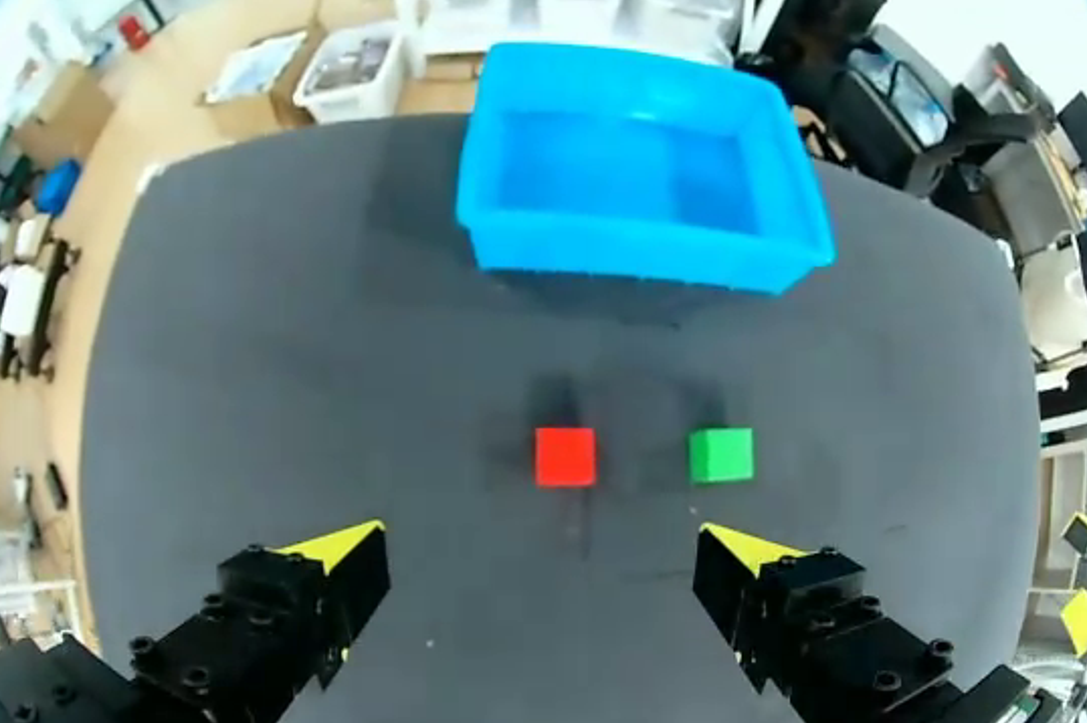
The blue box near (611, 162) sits 29.8 centimeters from the camera.
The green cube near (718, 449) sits 22.9 centimeters from the camera.
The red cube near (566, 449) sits 22.6 centimeters from the camera.
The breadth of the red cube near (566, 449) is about 3.1 centimeters.
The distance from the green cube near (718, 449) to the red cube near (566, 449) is 8.9 centimeters.
